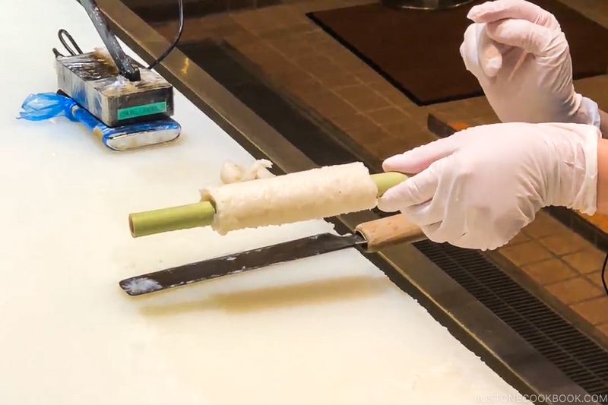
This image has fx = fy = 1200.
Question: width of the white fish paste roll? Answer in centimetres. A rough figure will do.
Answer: 4 centimetres.

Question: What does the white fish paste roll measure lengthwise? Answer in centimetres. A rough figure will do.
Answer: 15 centimetres.

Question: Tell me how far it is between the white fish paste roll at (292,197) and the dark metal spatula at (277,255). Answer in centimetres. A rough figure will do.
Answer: 10 centimetres.

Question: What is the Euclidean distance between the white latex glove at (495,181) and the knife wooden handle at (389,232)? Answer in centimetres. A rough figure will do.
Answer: 15 centimetres.

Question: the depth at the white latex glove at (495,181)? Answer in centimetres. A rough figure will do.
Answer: 107 centimetres.

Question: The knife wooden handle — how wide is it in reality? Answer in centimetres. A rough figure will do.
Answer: 3 centimetres.

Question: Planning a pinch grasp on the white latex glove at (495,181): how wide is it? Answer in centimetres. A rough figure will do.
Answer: 11 centimetres.

